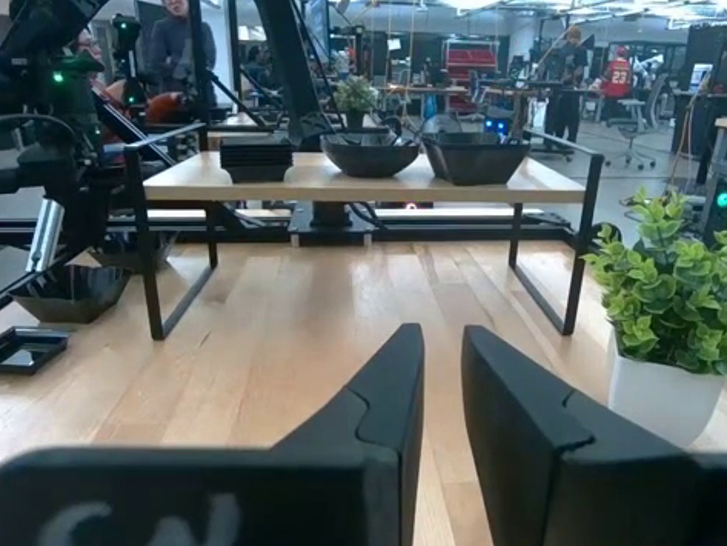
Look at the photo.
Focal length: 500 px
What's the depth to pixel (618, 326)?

Around 327 mm.

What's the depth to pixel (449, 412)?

Around 381 mm.

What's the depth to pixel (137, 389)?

Around 411 mm.

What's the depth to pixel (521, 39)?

Around 3224 mm.

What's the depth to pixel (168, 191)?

Around 432 mm.

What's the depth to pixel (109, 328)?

Around 505 mm.

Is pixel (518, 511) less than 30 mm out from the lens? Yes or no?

No.

